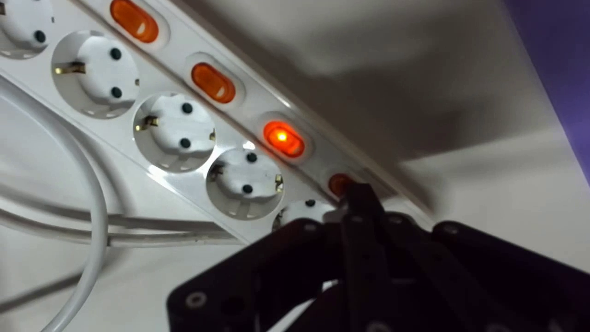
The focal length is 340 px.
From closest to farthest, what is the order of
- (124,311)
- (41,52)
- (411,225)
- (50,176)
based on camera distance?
1. (411,225)
2. (41,52)
3. (50,176)
4. (124,311)

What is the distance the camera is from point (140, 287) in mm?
234

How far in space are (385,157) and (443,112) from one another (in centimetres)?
4.2

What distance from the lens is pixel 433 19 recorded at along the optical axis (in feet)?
0.58

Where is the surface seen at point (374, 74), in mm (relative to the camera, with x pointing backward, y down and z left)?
(-188, -52, -43)

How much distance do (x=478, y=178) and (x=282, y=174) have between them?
4.87 inches

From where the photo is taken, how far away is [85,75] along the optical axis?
0.567 ft

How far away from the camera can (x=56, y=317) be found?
22.8 centimetres

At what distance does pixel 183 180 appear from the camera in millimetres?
179

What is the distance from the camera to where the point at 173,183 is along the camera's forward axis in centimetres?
18.0

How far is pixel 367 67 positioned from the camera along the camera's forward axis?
186 millimetres

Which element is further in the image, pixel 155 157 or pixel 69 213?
pixel 69 213

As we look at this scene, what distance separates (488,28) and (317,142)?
110 millimetres

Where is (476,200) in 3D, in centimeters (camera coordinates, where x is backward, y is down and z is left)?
(-21.4, 2.1, -11.4)

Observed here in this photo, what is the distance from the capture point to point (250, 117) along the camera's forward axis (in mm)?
165

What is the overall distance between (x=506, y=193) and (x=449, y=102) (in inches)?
2.84

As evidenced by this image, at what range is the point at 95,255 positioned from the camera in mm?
198

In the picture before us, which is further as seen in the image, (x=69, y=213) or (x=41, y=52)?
(x=69, y=213)

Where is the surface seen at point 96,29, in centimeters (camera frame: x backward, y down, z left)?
(-15.3, -6.2, 9.0)

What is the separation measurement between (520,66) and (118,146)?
0.717 ft

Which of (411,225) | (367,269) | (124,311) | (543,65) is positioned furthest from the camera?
(124,311)

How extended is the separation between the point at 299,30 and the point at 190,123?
76 millimetres

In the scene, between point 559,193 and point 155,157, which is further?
point 559,193
